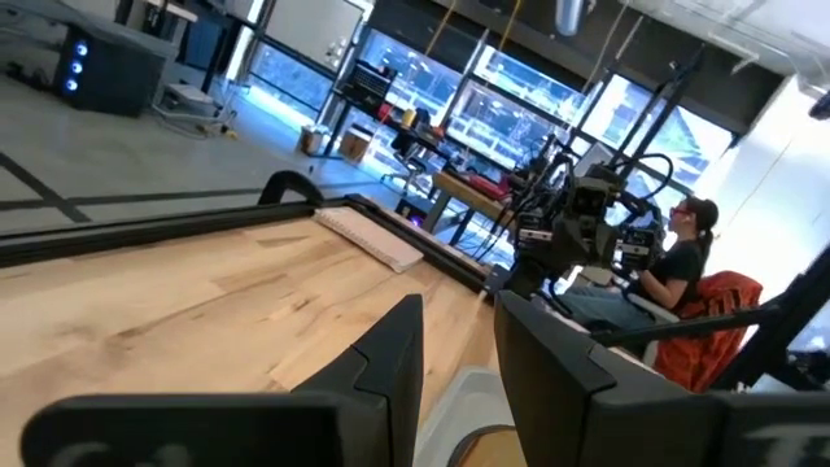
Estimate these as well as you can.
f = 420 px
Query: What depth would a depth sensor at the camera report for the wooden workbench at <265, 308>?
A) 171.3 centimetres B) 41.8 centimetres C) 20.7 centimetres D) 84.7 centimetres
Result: B)
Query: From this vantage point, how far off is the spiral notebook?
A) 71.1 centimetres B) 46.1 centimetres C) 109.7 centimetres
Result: A)
